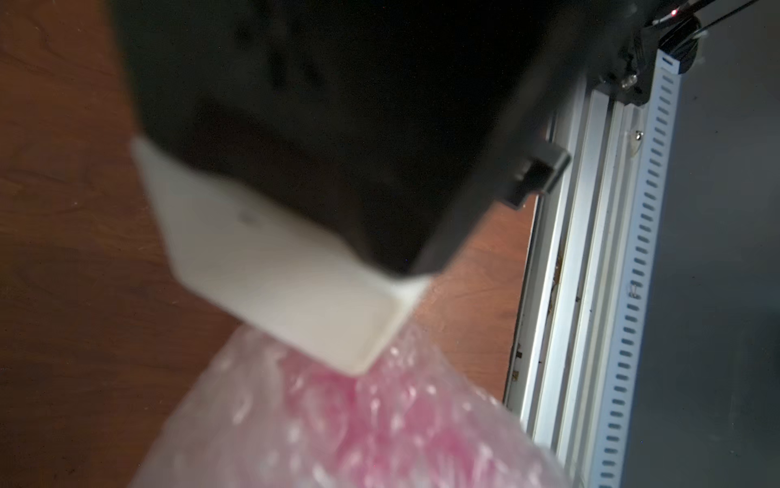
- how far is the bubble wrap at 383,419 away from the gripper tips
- 0.032 metres, roughly.
